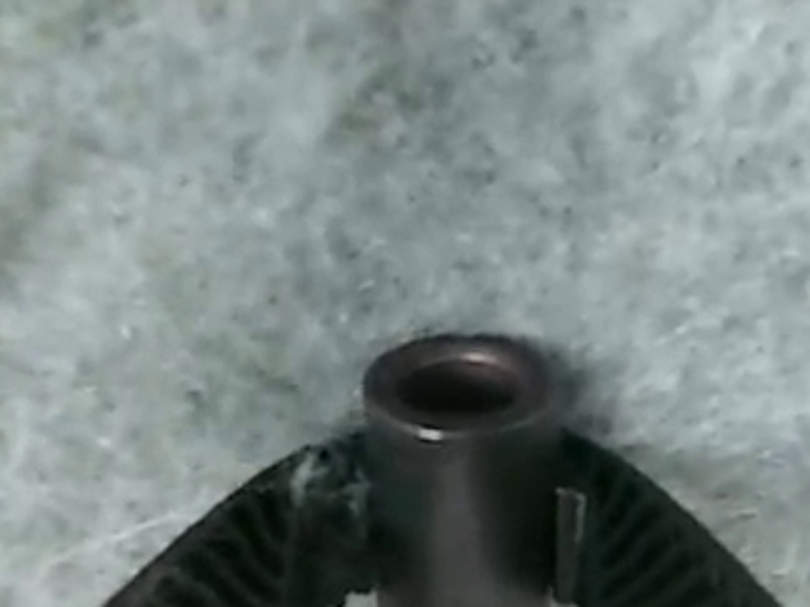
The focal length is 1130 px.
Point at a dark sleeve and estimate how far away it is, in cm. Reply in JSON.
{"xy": [456, 498], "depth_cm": 10.3}
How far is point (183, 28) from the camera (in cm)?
9.5
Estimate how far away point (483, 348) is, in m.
0.109
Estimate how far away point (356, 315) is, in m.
0.109
